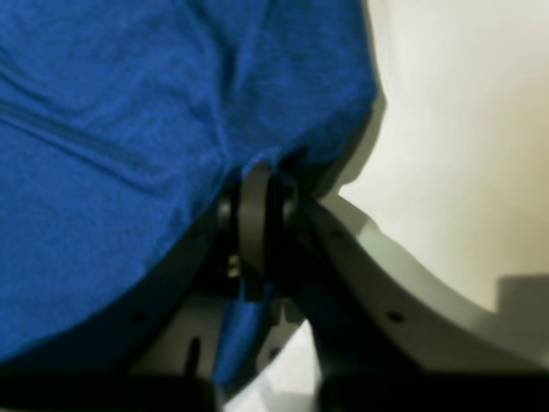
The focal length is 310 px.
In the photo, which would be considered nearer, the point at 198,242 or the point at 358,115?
the point at 198,242

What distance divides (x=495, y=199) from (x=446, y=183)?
0.017m

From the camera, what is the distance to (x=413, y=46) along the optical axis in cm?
12.1

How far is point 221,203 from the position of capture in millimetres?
94

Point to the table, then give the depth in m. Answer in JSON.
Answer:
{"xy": [491, 114], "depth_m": 0.109}

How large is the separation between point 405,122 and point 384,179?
0.94 inches

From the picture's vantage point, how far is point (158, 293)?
0.064 meters

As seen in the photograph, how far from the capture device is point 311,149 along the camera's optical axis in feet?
0.404

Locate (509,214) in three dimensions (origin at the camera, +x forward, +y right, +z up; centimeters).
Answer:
(10.6, 8.2, -0.3)

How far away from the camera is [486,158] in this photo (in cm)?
11.0

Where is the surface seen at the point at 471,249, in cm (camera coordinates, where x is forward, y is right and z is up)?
(11.1, 7.2, -1.6)

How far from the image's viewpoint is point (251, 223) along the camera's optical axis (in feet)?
0.296

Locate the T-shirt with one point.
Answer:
(62,142)

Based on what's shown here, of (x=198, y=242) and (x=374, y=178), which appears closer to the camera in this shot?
(x=198, y=242)

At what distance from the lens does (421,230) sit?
11.9 cm

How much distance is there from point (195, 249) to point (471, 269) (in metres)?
0.097

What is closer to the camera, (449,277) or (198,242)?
(198,242)

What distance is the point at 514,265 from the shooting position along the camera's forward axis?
0.345ft

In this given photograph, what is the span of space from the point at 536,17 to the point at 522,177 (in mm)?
56
